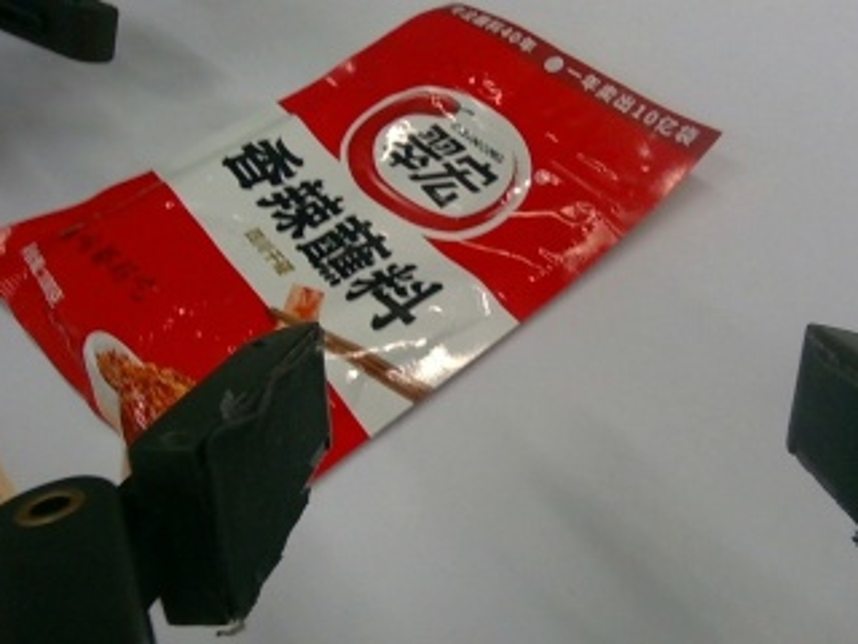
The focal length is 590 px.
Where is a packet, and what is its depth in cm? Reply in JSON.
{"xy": [392, 210], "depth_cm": 21.6}
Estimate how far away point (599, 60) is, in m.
0.266
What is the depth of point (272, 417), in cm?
7.5
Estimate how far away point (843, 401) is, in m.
0.081
